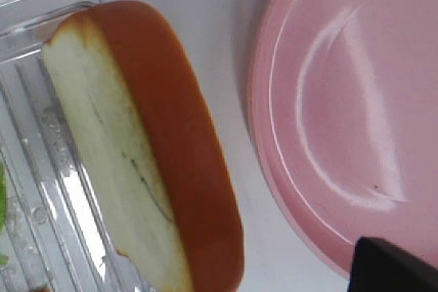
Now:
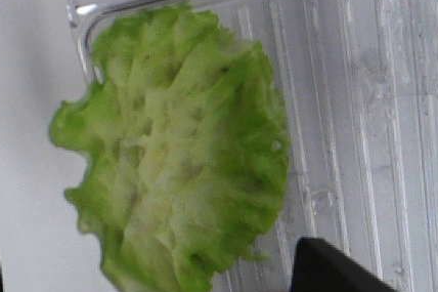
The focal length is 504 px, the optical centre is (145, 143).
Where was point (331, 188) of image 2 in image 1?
[44, 203]
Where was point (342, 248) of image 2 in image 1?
[63, 247]
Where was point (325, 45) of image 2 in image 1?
[17, 105]
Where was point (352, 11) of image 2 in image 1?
[29, 82]
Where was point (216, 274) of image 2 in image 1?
out of view
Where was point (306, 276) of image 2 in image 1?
on the gripper
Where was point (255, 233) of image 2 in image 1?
out of view
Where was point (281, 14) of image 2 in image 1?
out of view
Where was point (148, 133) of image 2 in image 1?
out of view
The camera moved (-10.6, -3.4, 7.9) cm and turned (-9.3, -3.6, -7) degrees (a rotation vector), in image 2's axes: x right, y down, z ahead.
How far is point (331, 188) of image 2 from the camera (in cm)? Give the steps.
Same point in image 1: (44, 203)
Lens distortion: small
Corrected for the turn = (44, 203) rotated by (9.3, 3.6, 7) degrees = (75, 110)
Parallax in x = 75 − 331 = -256 px
Pixels from centre = 75 − 145 = -70 px
Depth = (focal length × move right − pixels from centre × move ahead) ÷ parallax = (504 × (-10.6) − (-70) × 7.9) ÷ (-256) = (-5342.4 − (-553)) ÷ (-256) = -4789.4 ÷ (-256) = 18.7 cm
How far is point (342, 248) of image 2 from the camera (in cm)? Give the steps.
Same point in image 1: (63, 247)
Lens distortion: small
Corrected for the turn = (63, 247) rotated by (9.3, 3.6, 7) degrees = (90, 155)
Parallax in x = 90 − 342 = -252 px
Pixels from centre = 90 − 145 = -55 px
Depth = (focal length × move right − pixels from centre × move ahead) ÷ parallax = (504 × (-10.6) − (-55) × 7.9) ÷ (-252) = (-5342.4 − (-434.5)) ÷ (-252) = -4907.9 ÷ (-252) = 19.5 cm
